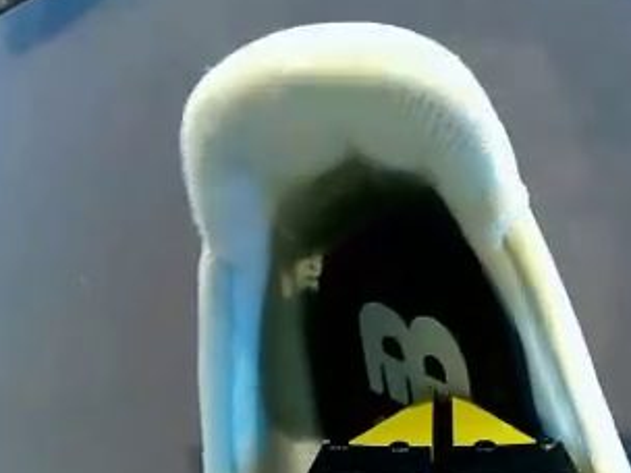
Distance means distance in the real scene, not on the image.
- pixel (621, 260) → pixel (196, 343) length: 6.9 in.
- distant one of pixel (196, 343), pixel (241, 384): Pixel (196, 343).
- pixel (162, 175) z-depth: 7.6 in.
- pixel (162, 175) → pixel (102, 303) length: 2.5 in.
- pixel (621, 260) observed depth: 5.7 in.
